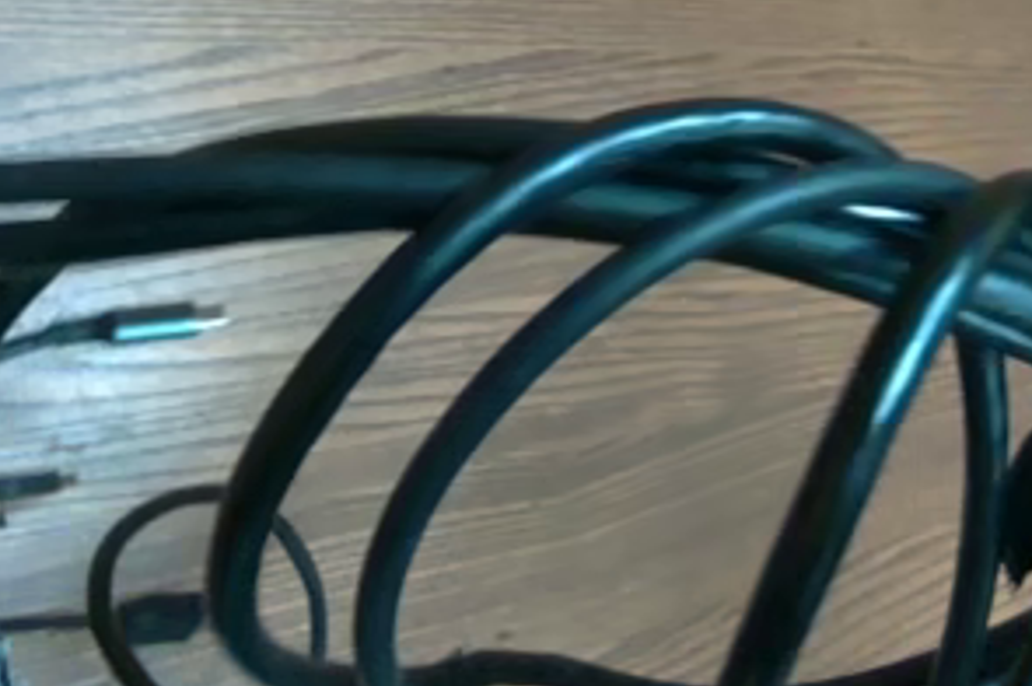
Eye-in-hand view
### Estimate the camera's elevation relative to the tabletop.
It's 0.444 m up.

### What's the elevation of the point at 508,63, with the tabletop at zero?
It's 0.000 m up.

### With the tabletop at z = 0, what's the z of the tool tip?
I'd estimate 0.360 m.

